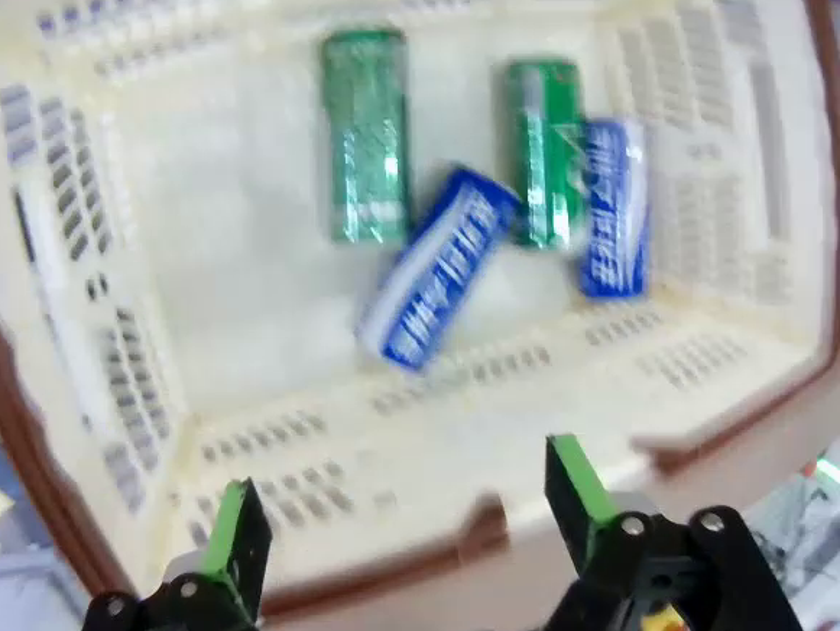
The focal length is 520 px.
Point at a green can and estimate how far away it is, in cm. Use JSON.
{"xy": [363, 58], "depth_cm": 28.6}
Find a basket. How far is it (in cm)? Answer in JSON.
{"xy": [156, 303], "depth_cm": 32.1}
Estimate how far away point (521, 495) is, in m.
0.205
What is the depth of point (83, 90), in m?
0.239
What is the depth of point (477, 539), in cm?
18.6
